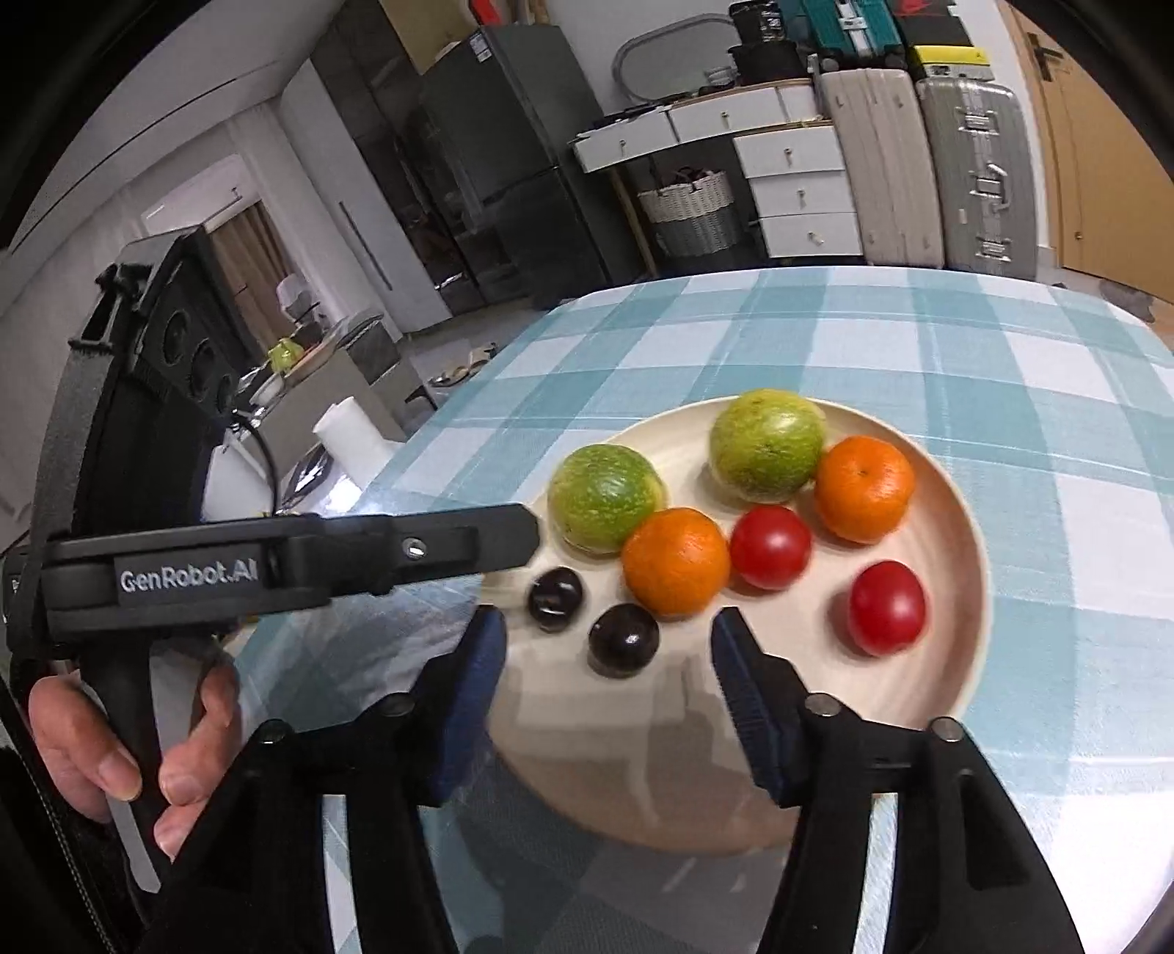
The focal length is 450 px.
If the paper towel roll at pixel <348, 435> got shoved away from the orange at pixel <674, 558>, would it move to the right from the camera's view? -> no
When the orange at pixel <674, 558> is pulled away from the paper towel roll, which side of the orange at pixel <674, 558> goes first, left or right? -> right
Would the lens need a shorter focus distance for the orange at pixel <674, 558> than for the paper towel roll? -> yes
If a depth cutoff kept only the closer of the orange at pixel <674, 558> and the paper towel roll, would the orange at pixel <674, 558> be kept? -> yes
